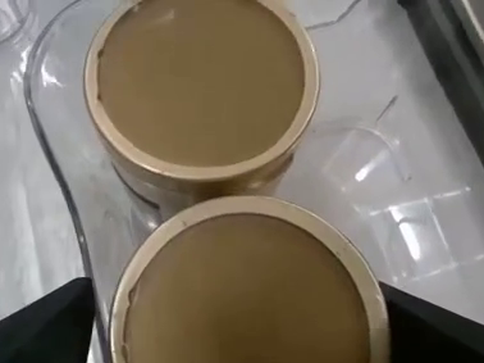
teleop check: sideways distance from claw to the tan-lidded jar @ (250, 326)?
0.2cm right.
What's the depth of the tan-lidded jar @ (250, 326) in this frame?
9.0cm.
